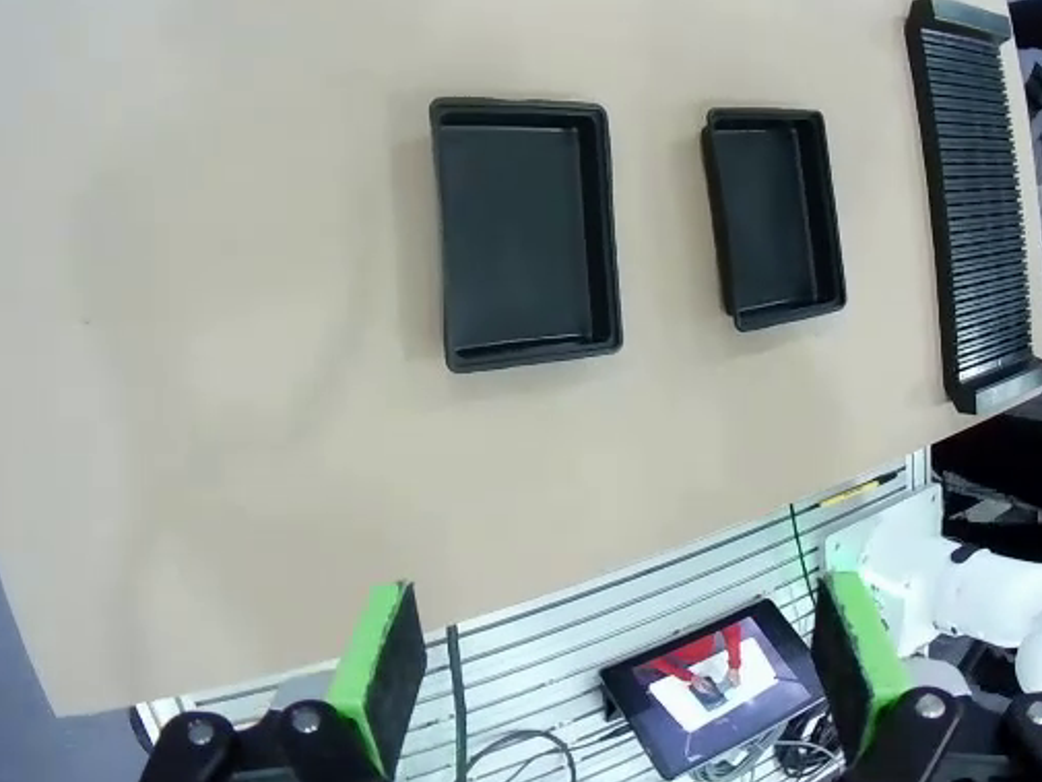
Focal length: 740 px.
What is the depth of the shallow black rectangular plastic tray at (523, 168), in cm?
53.8
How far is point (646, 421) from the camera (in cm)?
61.8
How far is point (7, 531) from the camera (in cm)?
37.4
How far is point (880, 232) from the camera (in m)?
0.74
